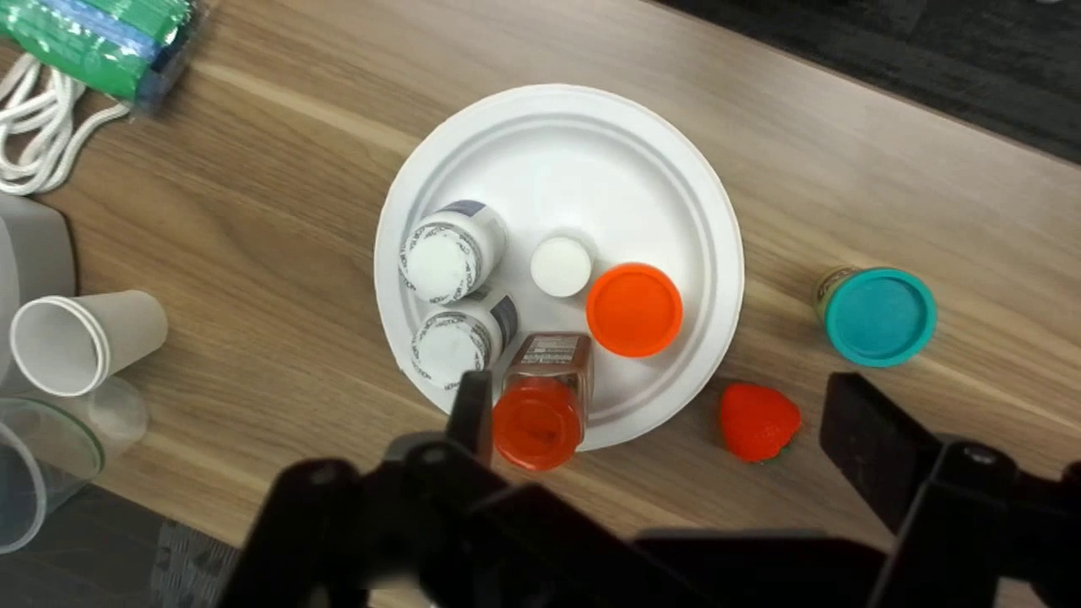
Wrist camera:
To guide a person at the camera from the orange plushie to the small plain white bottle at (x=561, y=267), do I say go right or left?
left
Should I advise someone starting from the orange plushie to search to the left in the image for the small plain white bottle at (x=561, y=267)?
yes
